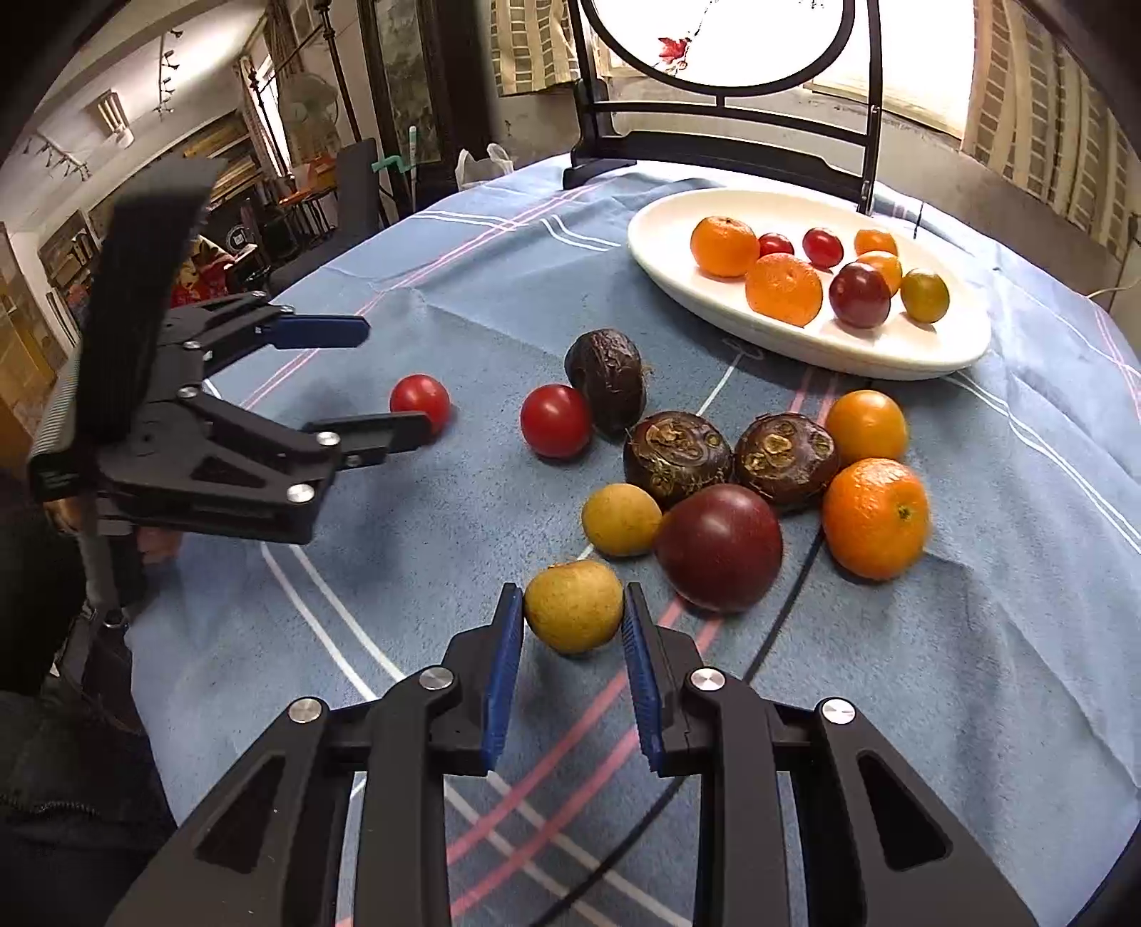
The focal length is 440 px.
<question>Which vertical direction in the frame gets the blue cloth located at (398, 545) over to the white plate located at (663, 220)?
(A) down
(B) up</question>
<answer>B</answer>
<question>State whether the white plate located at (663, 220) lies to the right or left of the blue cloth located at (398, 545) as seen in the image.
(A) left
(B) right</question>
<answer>B</answer>
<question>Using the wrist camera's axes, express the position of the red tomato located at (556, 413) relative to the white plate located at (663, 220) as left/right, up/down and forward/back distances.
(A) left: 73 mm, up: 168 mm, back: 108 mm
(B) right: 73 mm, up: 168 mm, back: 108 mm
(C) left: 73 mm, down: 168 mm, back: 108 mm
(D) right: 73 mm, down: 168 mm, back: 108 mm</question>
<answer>C</answer>
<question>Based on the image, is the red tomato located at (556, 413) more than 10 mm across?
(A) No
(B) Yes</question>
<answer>B</answer>
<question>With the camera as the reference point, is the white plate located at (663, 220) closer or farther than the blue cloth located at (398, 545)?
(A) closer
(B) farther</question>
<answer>B</answer>
